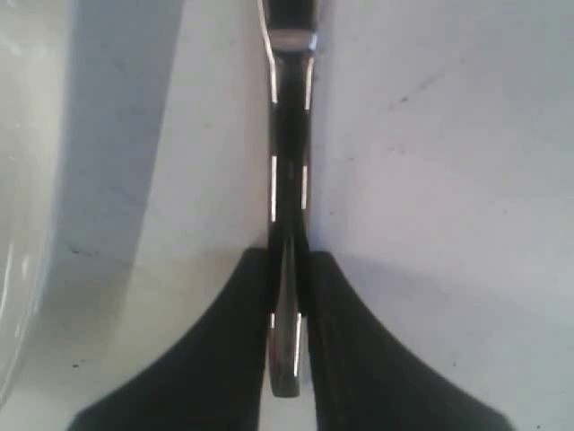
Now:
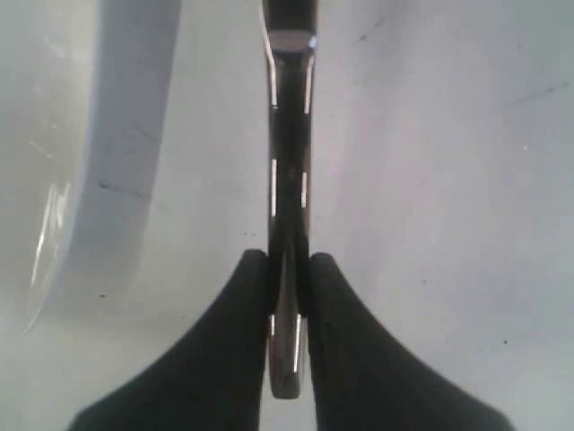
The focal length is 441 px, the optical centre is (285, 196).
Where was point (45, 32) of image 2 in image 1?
out of view
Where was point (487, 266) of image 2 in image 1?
[570, 348]
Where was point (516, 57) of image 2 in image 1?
out of view
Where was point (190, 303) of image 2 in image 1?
hidden
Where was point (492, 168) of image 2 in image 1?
out of view
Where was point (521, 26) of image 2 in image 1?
out of view
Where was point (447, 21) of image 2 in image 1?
out of view
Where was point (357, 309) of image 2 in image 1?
on the gripper
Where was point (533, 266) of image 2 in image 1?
out of view
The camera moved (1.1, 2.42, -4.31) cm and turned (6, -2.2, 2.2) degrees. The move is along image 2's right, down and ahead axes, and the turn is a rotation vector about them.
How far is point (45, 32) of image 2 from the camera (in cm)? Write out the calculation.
In image 1: out of view, so can't triangulate
Depth by eye ≈ 13.4 cm
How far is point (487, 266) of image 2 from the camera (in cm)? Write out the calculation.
In image 1: (570, 348)
Lens distortion: small
Corrected for the turn = (570, 348) rotated by (-6, 2.2, -2.2) degrees = (615, 394)
Disparity in x = 615 − 487 = 128 px
Pixels from centre = 615 − 285 = 330 px
Depth = (focal length × move right − pixels from centre × move ahead) ÷ disparity = (441 × 1.1 − 330 × (-4.31)) ÷ 128 = (485.1 − (-1422.3)) ÷ 128 = 1907.4 ÷ 128 = 14.9 cm
